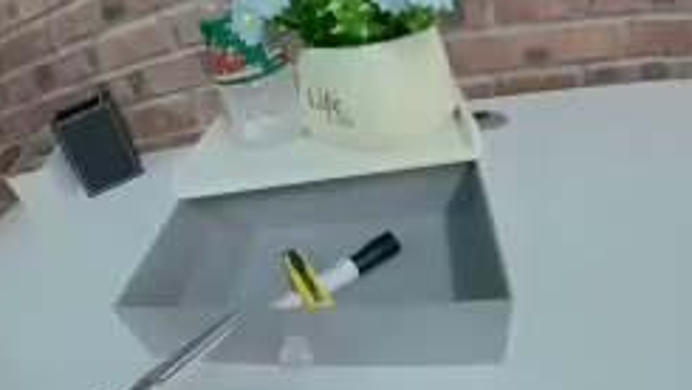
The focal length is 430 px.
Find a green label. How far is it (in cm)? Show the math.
Location: (238, 60)
Endpoints: (207, 52), (283, 52)
Span in the image = 283 − 207 = 76 px
Real span ≈ 6.2 cm
Depth = focal length × real span / span in the image = 430 × 6.2 / 76 = 35.1 cm
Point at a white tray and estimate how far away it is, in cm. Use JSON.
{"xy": [218, 165], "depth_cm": 36.8}
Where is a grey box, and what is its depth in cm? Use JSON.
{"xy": [433, 306], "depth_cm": 20.4}
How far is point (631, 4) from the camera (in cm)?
42.8
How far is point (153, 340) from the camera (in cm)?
28.1
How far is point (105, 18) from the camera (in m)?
0.559
